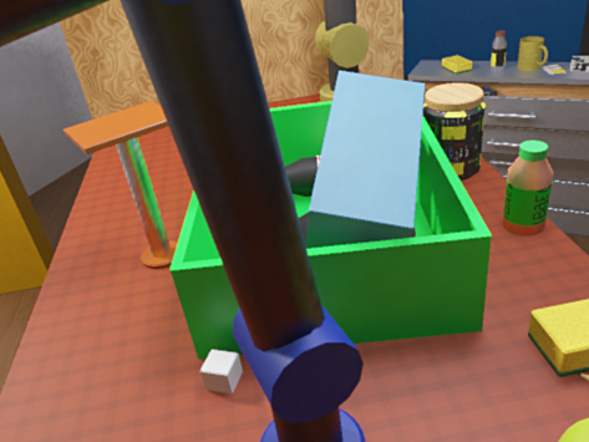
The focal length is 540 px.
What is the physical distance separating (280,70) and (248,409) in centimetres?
85.5

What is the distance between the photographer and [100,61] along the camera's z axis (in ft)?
3.70

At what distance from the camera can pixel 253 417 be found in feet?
1.64

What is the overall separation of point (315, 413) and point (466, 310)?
0.810 feet

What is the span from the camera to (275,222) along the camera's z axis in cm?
28.7

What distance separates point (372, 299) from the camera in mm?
531

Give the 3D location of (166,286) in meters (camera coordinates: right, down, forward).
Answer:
(-0.164, 0.085, 0.687)

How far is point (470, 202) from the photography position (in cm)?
54.5

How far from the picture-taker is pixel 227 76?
0.791 feet

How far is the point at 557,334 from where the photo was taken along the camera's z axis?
19.51 inches

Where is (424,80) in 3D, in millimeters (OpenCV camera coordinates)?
(470, -509, 1974)

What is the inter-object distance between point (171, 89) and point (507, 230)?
1.866 feet

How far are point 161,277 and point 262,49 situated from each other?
64.5cm

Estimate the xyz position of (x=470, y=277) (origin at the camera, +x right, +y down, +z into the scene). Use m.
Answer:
(0.169, 0.054, 0.518)

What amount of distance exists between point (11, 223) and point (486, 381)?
1963mm

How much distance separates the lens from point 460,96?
2.539ft

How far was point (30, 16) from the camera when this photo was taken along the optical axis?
195 millimetres
